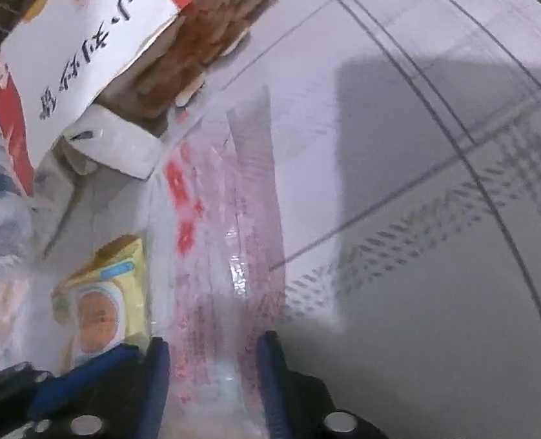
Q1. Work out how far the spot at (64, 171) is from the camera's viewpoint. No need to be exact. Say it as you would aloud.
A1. Twenty-seven centimetres.

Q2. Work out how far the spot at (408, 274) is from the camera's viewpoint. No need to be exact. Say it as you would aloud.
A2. Eleven centimetres.

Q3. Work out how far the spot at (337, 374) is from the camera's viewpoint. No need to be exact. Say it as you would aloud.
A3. Eleven centimetres.

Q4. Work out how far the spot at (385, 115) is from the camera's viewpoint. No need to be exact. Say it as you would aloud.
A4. Thirteen centimetres.

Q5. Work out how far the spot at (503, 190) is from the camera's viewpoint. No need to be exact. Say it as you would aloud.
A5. Nine centimetres.

